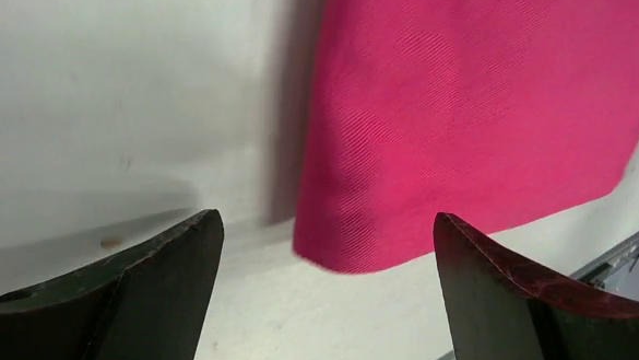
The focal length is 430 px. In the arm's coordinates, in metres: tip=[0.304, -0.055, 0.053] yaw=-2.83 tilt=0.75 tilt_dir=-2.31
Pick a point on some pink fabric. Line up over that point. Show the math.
Pink fabric: at (498, 48)
Where the gripper would land: (268, 176)
Offset right in the picture ≈ 0.105 m
Offset up in the picture ≈ 0.041 m
Picture right, in the arm's axes = (cos(yaw), sin(yaw)) = (cos(-2.83), sin(-2.83)) = (-0.952, -0.307)
Picture up, in the arm's axes = (-sin(yaw), cos(yaw)) = (0.307, -0.952)
Move = offset right × picture right + offset up × picture up = 0.105 × (-0.952, -0.307) + 0.041 × (0.307, -0.952) = (-0.087, -0.071) m
Target = tip + move = (0.304, -0.055) + (-0.087, -0.071) = (0.217, -0.126) m
Length of the move = √((-0.087)² + (-0.071)²) = 0.112 m
Already lined up (within 0.02 m)? 0.112 ≥ 0.02, so no
